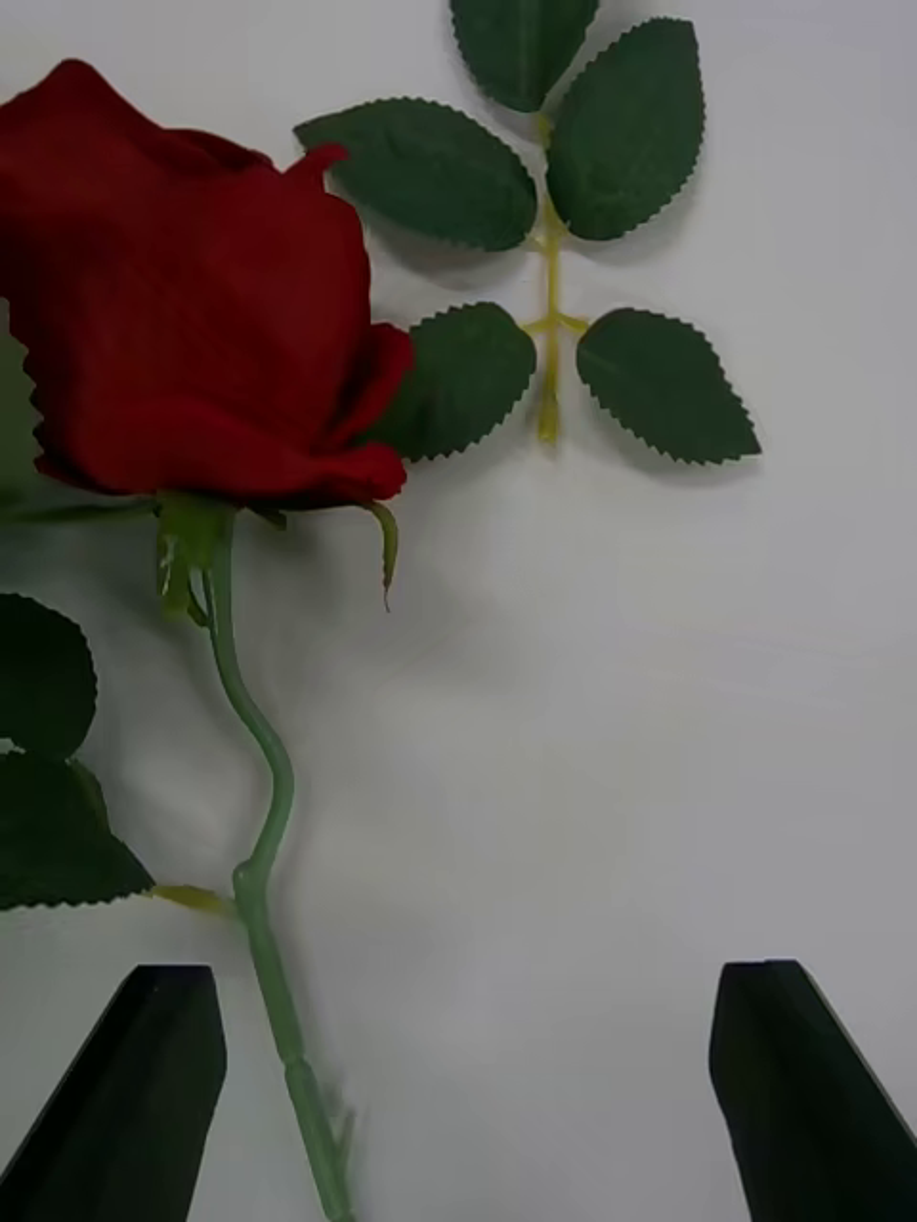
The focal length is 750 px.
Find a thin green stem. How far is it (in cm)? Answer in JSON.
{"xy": [325, 1156], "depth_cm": 16.3}
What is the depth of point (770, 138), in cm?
17.1
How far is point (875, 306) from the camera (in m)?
0.168
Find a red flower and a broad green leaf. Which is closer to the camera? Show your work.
Red flower: pixel (153, 308), depth ≈ 10.8 cm
Broad green leaf: pixel (667, 384), depth ≈ 16.5 cm
Comparison: 10.8 < 16.5
Answer: red flower
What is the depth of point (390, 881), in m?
0.167
